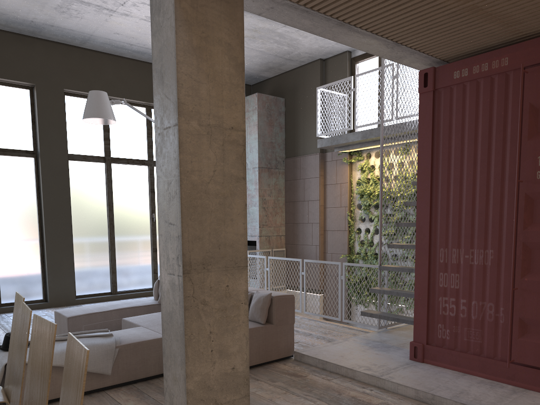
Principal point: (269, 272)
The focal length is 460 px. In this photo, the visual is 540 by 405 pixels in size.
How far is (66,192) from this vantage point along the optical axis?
919cm

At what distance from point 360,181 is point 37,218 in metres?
6.50

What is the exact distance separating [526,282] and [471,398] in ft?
3.78

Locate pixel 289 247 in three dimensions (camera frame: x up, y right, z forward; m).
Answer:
(0.60, 0.46, 11.12)

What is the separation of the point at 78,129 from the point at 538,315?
887 cm

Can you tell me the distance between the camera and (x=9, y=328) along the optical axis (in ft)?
24.2

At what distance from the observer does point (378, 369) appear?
484cm

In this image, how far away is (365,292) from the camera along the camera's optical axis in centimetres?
946

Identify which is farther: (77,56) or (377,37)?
(77,56)

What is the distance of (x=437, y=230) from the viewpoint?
15.9 ft

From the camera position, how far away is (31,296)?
9.11 m

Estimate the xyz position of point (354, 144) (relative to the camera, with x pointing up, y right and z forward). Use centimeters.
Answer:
(241, 160, 874)

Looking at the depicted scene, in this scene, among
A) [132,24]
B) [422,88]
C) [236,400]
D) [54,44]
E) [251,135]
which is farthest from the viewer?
[251,135]

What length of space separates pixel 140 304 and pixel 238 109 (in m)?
4.36

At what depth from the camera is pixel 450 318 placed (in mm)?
4795

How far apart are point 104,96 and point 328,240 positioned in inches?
221

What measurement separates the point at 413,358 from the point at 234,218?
296cm

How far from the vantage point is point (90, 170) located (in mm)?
9649

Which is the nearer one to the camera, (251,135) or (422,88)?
(422,88)

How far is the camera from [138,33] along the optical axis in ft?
27.9

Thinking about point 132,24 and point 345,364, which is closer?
point 345,364

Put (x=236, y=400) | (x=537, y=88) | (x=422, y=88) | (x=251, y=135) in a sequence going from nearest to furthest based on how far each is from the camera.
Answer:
(x=236, y=400) < (x=537, y=88) < (x=422, y=88) < (x=251, y=135)

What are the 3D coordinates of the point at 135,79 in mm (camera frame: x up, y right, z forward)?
(4110, -2880, 9885)
